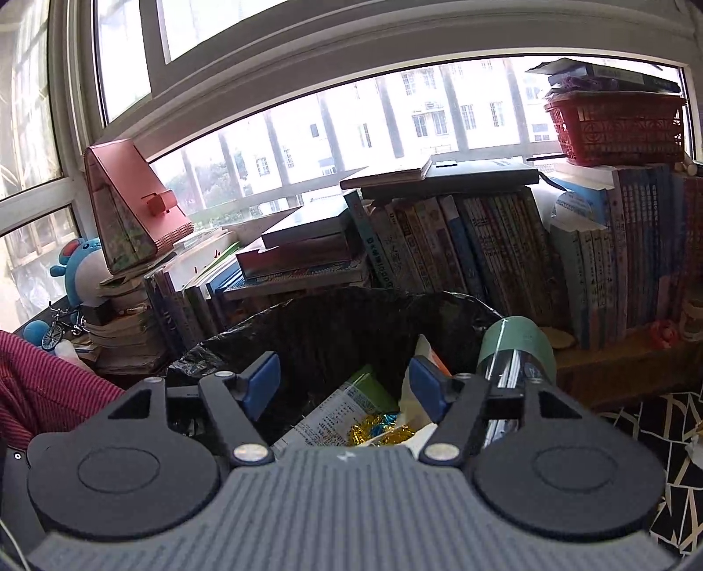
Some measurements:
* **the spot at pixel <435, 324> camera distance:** 10.5 in.
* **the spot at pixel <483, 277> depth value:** 15.2 in.
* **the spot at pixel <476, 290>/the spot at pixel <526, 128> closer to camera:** The spot at pixel <476, 290>.
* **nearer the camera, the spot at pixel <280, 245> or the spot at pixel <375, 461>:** The spot at pixel <375, 461>.
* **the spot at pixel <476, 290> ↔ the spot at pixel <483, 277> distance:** 0.7 in.
